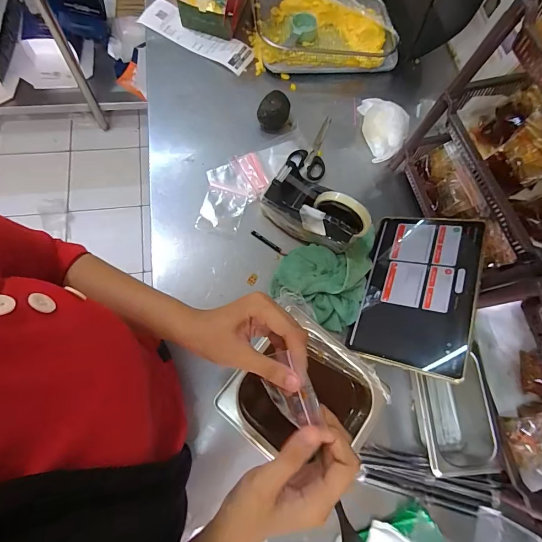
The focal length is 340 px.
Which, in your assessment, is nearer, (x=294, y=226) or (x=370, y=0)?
(x=294, y=226)

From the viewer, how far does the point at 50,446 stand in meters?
0.21

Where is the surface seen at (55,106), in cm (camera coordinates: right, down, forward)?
(-91.3, -70.3, 138.4)

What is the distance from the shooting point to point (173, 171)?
604mm

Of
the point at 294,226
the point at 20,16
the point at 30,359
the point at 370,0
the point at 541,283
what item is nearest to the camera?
the point at 30,359

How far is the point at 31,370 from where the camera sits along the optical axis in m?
0.21

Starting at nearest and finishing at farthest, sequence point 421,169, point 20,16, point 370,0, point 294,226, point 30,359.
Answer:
1. point 30,359
2. point 294,226
3. point 421,169
4. point 370,0
5. point 20,16

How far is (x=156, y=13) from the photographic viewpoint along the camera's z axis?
2.245 ft

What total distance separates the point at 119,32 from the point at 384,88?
132.2cm

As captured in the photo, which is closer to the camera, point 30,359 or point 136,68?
point 30,359

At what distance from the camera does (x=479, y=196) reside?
556mm

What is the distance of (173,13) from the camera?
689 millimetres

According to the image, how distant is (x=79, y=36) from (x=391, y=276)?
5.326ft

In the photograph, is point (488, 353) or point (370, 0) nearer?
point (488, 353)

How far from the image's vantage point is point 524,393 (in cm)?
57.3

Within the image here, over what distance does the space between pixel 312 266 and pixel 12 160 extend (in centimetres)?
160.9

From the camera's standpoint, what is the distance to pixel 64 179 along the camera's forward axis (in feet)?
4.96

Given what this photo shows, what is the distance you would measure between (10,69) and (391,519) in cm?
196.4

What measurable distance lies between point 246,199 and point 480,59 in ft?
1.28

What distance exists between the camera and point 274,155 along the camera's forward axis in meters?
0.64

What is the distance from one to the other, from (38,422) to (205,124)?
0.57m

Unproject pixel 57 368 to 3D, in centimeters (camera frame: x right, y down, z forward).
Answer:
(-13.9, 6.2, 22.7)

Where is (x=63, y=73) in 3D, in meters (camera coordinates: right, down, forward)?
(-0.921, -0.883, 1.438)
